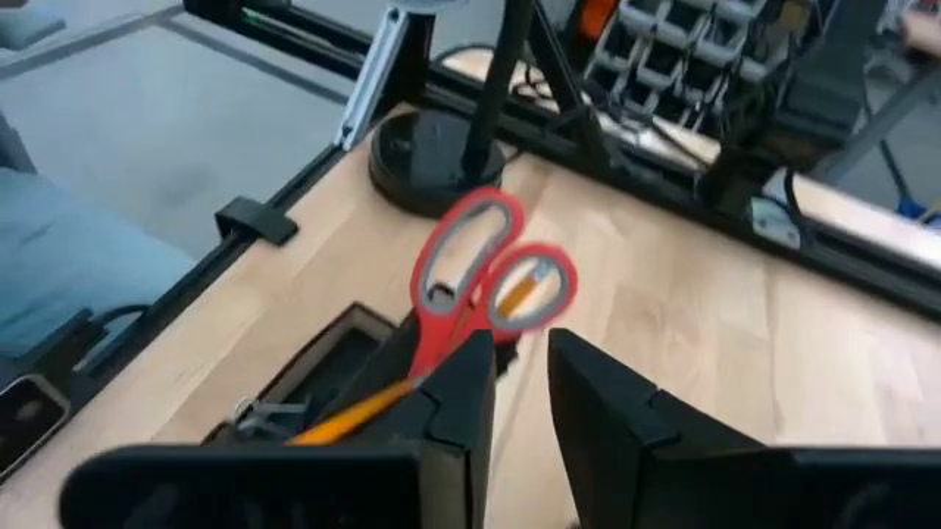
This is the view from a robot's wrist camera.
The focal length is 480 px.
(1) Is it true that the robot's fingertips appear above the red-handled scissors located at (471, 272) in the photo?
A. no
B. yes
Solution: A.
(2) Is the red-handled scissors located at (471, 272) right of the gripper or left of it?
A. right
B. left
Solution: B.
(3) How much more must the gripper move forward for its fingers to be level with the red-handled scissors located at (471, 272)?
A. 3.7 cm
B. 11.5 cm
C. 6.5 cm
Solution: B.
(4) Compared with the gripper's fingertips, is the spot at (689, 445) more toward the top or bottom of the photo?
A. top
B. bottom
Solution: B.
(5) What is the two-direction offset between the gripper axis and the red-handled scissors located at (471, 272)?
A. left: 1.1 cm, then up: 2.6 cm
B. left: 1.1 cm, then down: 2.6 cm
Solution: B.
